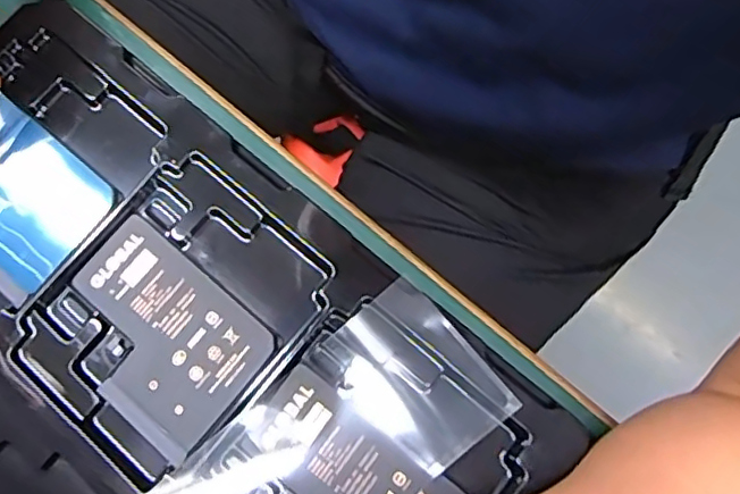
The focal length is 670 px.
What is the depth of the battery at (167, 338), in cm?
28.9
